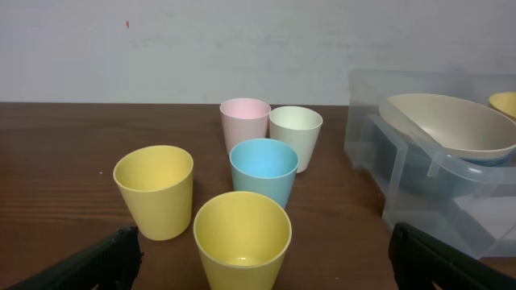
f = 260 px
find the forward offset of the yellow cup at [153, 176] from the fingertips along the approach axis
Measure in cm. Close to 17.8 centimetres.
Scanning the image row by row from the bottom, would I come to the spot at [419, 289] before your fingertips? Yes.
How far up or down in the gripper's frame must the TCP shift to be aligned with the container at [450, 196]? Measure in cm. The TCP, moving up or down in gripper coordinates to center on the container at [450, 196], needs to go 7.6 centimetres down.
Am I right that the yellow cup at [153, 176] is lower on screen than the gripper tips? No.
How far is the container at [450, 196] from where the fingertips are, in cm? Around 23.0 centimetres to the container at [450, 196].
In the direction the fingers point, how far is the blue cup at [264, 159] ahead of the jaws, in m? About 0.211 metres, forward only.
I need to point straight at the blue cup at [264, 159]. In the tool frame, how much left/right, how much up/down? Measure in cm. Aligning the claw with the blue cup at [264, 159] in gripper coordinates takes 0.5 centimetres to the right and 8.5 centimetres down.
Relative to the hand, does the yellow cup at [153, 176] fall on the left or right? For the yellow cup at [153, 176], it's left.
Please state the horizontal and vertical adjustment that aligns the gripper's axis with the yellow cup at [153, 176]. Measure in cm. You'd move 12.0 centimetres to the left and 8.8 centimetres down.
